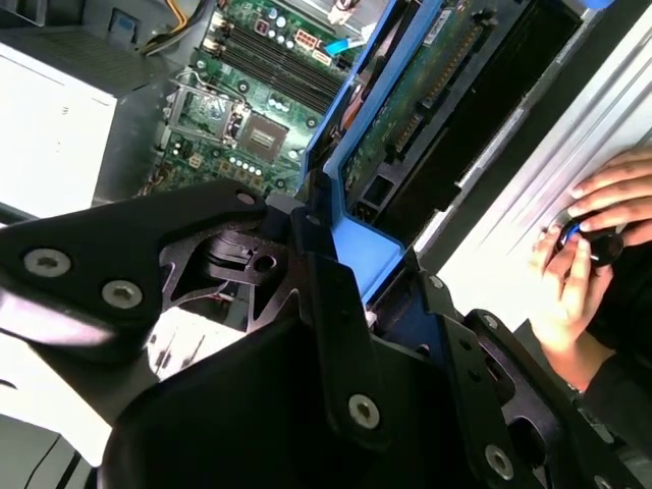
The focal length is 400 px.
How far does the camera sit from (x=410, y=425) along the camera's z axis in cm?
7.5

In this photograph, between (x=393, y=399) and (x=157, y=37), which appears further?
(x=157, y=37)

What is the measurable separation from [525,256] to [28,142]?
1.713 feet

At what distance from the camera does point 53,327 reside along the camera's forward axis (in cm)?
6.3

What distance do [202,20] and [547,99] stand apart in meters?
0.298

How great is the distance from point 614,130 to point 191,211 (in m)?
0.496

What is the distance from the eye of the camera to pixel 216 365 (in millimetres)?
69

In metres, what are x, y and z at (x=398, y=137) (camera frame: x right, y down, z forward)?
(0.023, -0.033, 0.127)

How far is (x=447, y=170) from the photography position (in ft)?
0.419

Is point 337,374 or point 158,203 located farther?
point 158,203

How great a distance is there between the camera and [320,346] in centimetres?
7.3

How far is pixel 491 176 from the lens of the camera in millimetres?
273

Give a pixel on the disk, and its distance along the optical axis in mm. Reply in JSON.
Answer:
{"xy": [428, 92], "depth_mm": 121}

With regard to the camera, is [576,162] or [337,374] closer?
[337,374]

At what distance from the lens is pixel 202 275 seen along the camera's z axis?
0.344ft

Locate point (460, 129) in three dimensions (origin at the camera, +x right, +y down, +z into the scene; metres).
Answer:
(0.041, -0.034, 0.121)

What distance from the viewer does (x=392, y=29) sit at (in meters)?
0.186

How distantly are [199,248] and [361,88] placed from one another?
0.132 meters
